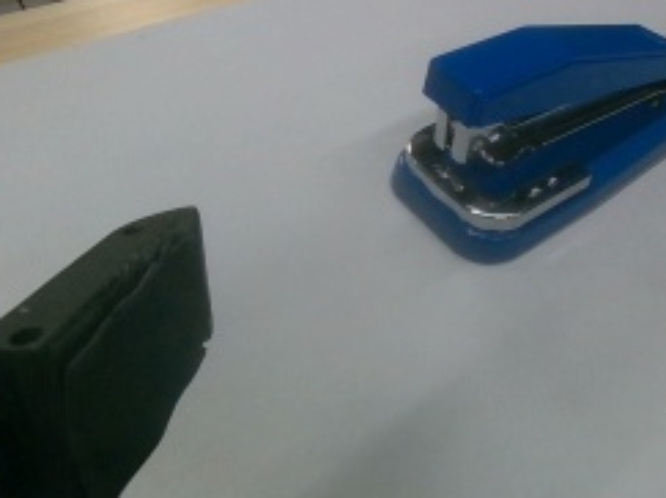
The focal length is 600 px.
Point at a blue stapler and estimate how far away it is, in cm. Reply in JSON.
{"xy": [571, 102], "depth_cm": 19.6}
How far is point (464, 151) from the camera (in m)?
0.183
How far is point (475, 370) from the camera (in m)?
0.164
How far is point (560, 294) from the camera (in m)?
0.184
